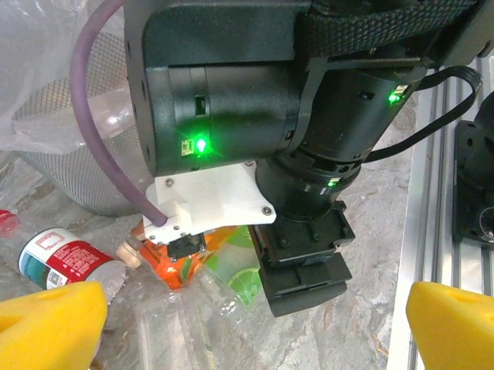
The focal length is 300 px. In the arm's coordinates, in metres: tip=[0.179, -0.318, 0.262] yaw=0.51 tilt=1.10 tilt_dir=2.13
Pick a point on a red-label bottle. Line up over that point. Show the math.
Red-label bottle: at (62, 262)
Going straight down, the gripper lands: below the image
Error right in the image ~ -0.214 m
Error up in the image ~ 0.093 m
Image right, in the arm's axes = (cos(yaw), sin(yaw)) = (cos(0.51), sin(0.51)) = (0.873, 0.488)
Image up, in the arm's axes = (-sin(yaw), cos(yaw)) = (-0.488, 0.873)
Move = error right * image right + error up * image up = -0.214 * (0.873, 0.488) + 0.093 * (-0.488, 0.873) = (-0.232, -0.023) m
Target = tip + move = (0.179, -0.318) + (-0.232, -0.023) = (-0.053, -0.341) m
Distance to move = sqrt((-0.232)**2 + (-0.023)**2) = 0.233 m
Already lined up (within 0.02 m)? 0.233 >= 0.02, so no
